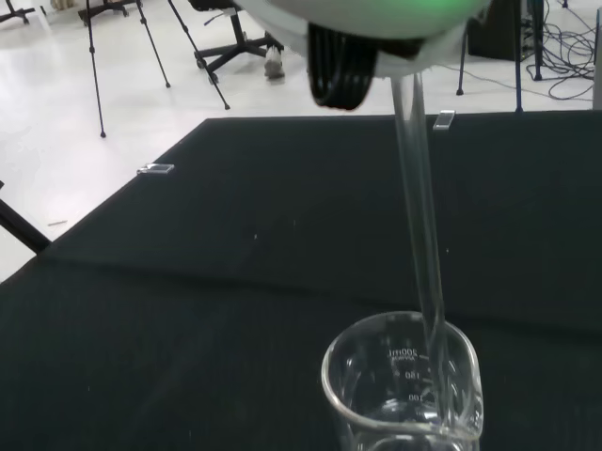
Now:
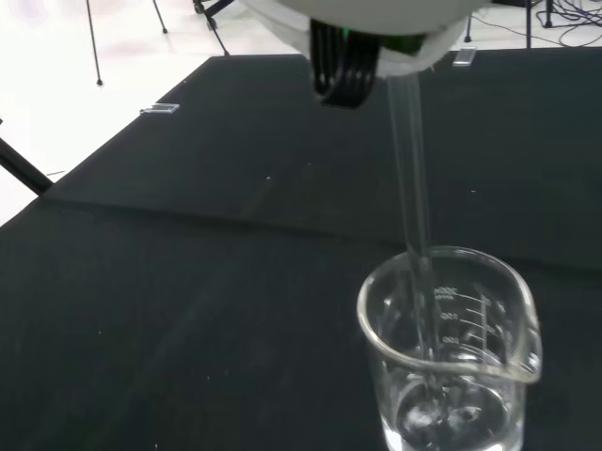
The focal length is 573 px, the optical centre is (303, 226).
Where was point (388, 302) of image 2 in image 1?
[349, 363]
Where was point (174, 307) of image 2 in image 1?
[161, 365]
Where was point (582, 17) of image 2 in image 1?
[571, 70]
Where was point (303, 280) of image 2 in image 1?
[284, 337]
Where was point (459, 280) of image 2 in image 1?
[417, 342]
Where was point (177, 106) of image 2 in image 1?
[172, 167]
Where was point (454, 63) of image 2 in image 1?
[434, 126]
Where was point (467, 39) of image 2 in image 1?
[459, 92]
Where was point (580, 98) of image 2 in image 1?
[550, 160]
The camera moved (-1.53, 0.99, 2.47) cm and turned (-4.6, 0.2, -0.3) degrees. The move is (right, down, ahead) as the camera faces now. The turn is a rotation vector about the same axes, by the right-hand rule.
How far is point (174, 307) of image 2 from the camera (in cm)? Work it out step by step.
Same point in image 1: (161, 365)
Lens distortion: small
With the camera's turn undone = (161, 365) rotated by (4.6, -0.2, 0.3) degrees = (161, 316)
Disparity in x = 161 - 174 = -13 px
Pixels from centre = 161 - 303 = -142 px
Depth = (focal length * move right - pixels from centre * move ahead) / disparity = (573 * (-1.53) - (-142) * 2.47) / (-13) = (-876.69 - (-350.74)) / (-13) = -525.95 / (-13) = 40.5 cm
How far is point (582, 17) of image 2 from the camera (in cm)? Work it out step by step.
Same point in image 1: (571, 70)
Lens distortion: small
With the camera's turn undone = (571, 70) rotated by (4.6, -0.2, 0.3) degrees = (576, 21)
Disparity in x = 576 - 582 = -6 px, too small to triangulate
Depth ≈ 250.6 cm
